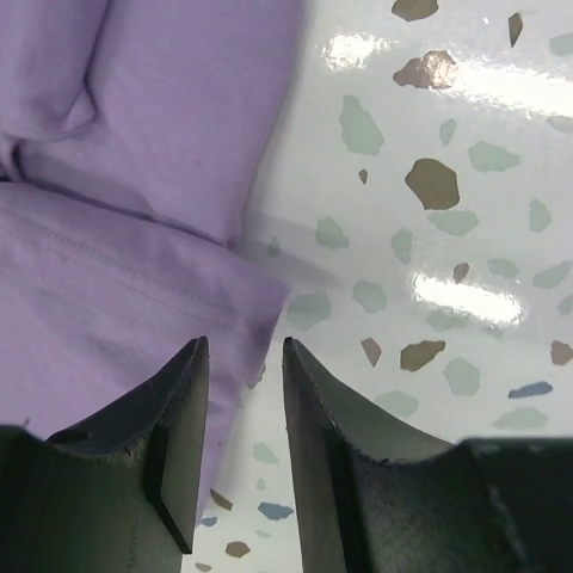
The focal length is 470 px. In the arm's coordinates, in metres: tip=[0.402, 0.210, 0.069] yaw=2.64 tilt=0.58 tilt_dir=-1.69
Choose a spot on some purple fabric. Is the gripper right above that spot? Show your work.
Purple fabric: at (17, 303)
Going straight down, the gripper lands at: (260, 322)
Error right in the image ≈ -0.129 m
Error up in the image ≈ -0.015 m (measured parallel to the ground, though from here the point appears above the landing spot)
Image right, in the arm's axes = (cos(yaw), sin(yaw)) = (cos(2.64), sin(2.64)) = (-0.877, 0.481)
Image up, in the arm's axes = (-sin(yaw), cos(yaw)) = (-0.481, -0.877)
Move = error right · image right + error up · image up = -0.129 · (-0.877, 0.481) + (-0.015) · (-0.481, -0.877) = (0.120, -0.049) m
New position = tip + move = (0.402, 0.210) + (0.120, -0.049) = (0.522, 0.161) m
Distance to move = √(0.120² + (-0.049)²) = 0.130 m
Lined up (within 0.02 m)? 0.130 ≥ 0.02, so no
